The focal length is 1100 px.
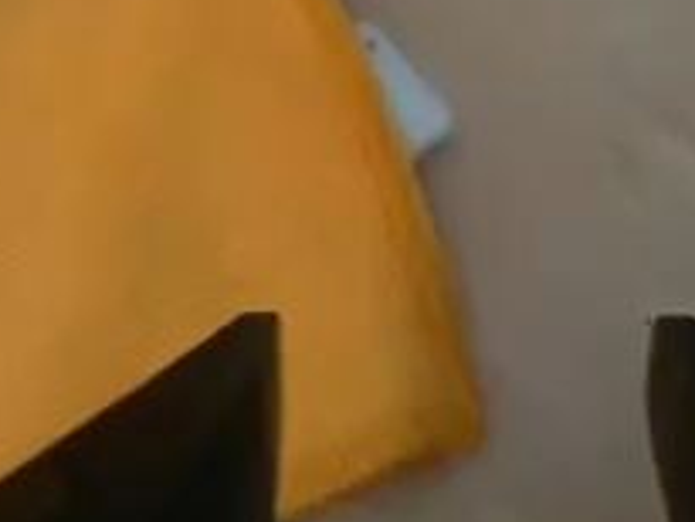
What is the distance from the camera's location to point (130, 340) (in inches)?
5.76

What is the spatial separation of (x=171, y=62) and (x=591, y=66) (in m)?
0.059

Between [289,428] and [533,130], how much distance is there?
1.93 inches

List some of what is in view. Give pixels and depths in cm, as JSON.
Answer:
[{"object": "white tag", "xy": [405, 89], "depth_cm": 14.6}]

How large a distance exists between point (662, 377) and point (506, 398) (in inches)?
1.27

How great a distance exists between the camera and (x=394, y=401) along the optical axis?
0.136 m

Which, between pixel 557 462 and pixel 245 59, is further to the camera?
pixel 245 59

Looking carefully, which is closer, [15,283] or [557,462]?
[557,462]

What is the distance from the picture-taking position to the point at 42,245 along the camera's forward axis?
15.3 cm

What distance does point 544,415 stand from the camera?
0.133m

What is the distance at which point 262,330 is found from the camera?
10.3 centimetres

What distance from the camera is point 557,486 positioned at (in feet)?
0.428

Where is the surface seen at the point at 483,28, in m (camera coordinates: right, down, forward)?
(0.018, -0.031, 0.146)

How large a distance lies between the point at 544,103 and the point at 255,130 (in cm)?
3.9

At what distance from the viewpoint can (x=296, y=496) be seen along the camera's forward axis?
5.37 inches

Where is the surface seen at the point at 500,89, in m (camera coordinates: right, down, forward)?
(0.020, -0.023, 0.144)

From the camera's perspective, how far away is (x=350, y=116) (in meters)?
0.147
